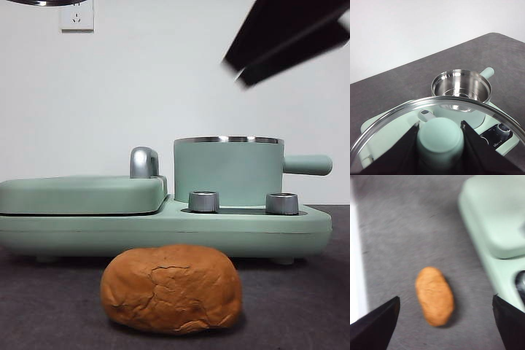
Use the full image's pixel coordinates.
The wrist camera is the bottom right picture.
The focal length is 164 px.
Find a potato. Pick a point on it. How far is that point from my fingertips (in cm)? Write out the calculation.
Where the fingertips would meet: pixel (447, 301), depth ≈ 12.3 cm
Potato: pixel (434, 295), depth ≈ 24.4 cm
Ahead = object depth − fingertip depth = 24.4 − 12.3 = 12.1 cm
Right of the fingertips ≈ -1.8 cm
Down from the fingertips ≈ 2.1 cm
Total distance = √(ahead² + right² + down²) = √(12.1² + (-1.8)² + 2.1²) = 12.4 cm
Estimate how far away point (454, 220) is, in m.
0.365
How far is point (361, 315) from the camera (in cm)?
26.1
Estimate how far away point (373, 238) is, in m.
0.325
